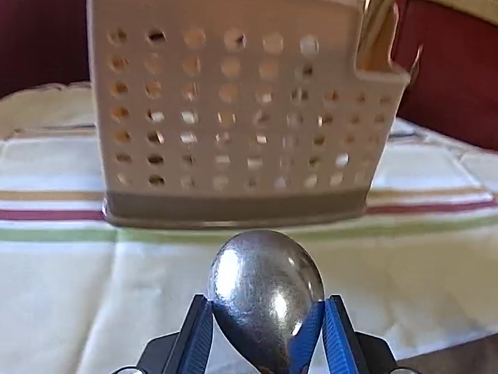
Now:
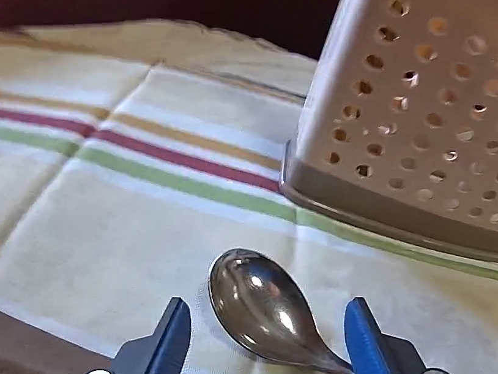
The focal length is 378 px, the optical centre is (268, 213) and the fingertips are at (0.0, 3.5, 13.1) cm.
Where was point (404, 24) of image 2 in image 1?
[127, 47]
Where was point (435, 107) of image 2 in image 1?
[184, 105]
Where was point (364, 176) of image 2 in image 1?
[161, 185]
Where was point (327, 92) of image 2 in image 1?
[99, 127]
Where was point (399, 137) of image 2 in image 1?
[168, 142]
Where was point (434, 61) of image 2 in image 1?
[165, 66]
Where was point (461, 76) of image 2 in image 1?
[194, 70]
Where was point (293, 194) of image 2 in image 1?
[112, 218]
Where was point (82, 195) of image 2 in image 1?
out of view
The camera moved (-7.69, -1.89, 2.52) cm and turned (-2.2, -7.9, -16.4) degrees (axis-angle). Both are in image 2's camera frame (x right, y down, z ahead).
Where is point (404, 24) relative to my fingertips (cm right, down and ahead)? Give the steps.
Match in image 1: (127, 47)
Lens distortion: too large to triangulate
Depth by eye ≈ 13.8 cm
Right of the camera ≈ 5.7 cm
Down from the camera ≈ -8.0 cm
From the fingertips = (right, down, depth) - fingertips = (5.7, -8.0, 13.8) - (0.0, 3.5, 13.1) = (5.7, -11.5, 0.7) cm
Between the fingers? no
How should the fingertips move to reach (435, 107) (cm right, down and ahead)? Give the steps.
Match in image 1: (184, 105)
Lens distortion: too large to triangulate
Depth by eye ≈ 16.1 cm
Right of the camera ≈ 7.9 cm
Down from the camera ≈ -5.0 cm
From the fingertips = (right, down, depth) - fingertips = (7.9, -5.0, 16.1) - (0.0, 3.5, 13.1) = (7.9, -8.5, 3.0) cm
Between the fingers? no
